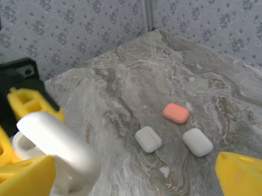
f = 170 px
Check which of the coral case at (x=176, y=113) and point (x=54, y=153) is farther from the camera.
coral case at (x=176, y=113)
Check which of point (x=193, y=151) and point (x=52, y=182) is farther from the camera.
point (x=193, y=151)
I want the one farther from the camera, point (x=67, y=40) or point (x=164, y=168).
point (x=67, y=40)
